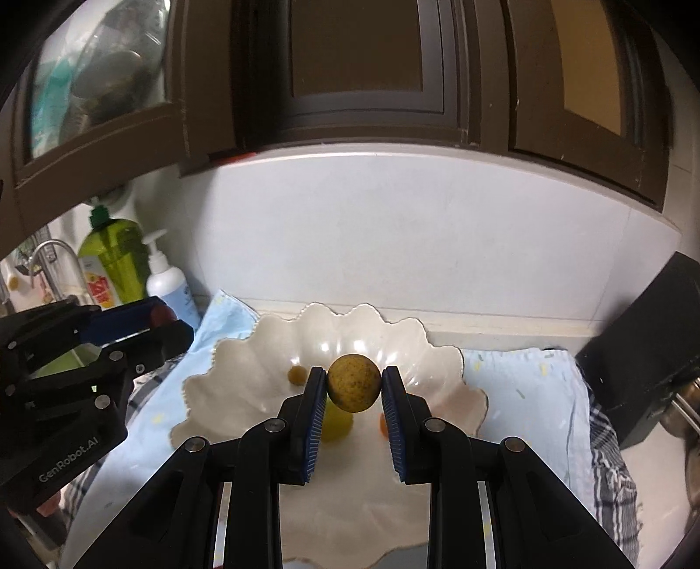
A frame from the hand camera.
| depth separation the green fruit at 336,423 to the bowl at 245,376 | 0.058 metres |
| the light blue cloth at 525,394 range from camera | 0.266 metres |
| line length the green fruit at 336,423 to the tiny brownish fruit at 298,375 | 0.092 metres |
